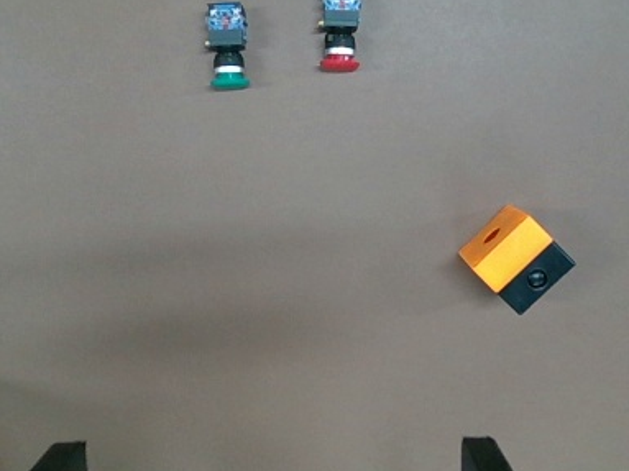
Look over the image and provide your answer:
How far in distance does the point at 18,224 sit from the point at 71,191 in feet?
0.224

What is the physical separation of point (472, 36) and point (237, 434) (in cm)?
48.7

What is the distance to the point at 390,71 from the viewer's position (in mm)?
626

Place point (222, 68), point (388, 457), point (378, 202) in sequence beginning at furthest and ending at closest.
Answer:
point (388, 457) > point (378, 202) > point (222, 68)

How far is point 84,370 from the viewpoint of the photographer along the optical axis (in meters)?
0.697

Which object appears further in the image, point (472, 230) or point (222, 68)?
point (472, 230)

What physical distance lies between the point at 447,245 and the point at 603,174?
17.2cm

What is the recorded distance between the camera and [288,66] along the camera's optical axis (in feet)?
2.061

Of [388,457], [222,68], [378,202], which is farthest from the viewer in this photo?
[388,457]

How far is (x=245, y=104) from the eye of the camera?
63.7cm

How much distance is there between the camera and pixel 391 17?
2.020 ft

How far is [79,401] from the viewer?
2.311ft

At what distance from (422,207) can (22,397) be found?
0.485 m

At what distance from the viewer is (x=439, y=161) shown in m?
0.642

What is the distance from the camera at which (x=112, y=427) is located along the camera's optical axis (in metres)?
0.709

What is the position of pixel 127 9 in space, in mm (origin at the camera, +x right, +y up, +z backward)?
(-185, 225, -622)

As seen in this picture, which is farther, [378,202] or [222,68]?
[378,202]

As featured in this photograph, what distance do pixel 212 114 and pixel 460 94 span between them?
0.249 m

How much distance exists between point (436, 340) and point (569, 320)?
0.464ft

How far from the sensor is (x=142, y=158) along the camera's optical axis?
65.1 centimetres

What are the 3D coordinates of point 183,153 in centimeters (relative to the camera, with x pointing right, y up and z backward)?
(-13.4, 8.4, -64.9)

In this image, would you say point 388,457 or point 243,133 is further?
point 388,457

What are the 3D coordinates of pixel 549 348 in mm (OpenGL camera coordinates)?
(250, -120, -677)
